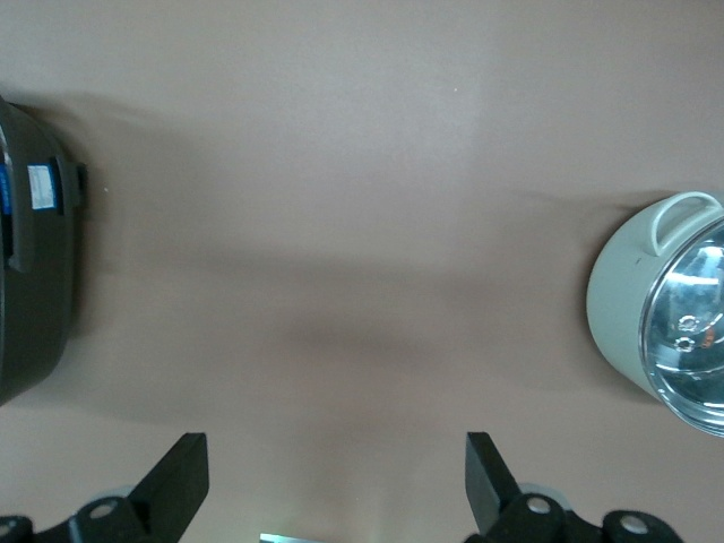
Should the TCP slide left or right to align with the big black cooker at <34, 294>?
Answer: left
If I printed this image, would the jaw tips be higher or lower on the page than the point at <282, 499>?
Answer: higher
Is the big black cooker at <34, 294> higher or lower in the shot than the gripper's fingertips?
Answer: higher
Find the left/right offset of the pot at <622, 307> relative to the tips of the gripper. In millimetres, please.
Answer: right by 282
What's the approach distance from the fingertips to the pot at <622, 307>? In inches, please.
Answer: 11.8
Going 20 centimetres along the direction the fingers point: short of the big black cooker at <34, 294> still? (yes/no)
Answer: yes
